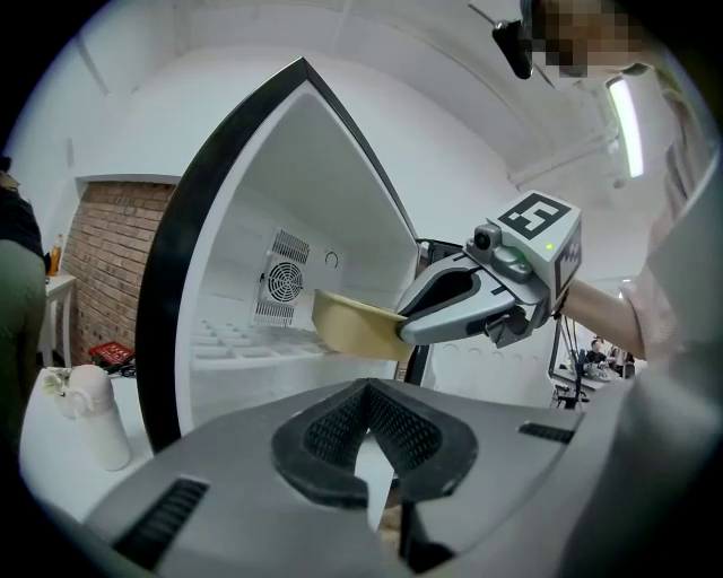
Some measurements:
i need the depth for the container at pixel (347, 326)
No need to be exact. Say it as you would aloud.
five inches
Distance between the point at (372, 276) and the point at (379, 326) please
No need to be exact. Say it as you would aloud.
twelve inches
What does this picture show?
A fisheye view of a hand-held gripper holding a yellowish container in front of an open, white-lined small fridge.
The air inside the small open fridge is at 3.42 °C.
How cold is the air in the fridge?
3.42 °C
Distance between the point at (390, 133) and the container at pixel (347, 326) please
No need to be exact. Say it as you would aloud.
forty-six inches
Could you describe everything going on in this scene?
A person is using a hand-held gripper with a black-and-white square marker on it to hold a yellowish container at the opening of a small fridge with a white interior. Another gripper's dark jaws fill the bottom of the view, and a pale bottle stands on a white surface to the left. Behind are white walls, a patch of brick, and another person at the left edge.
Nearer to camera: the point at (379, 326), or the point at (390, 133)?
the point at (379, 326)
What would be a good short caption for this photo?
Gripper holding a container at an open fridge
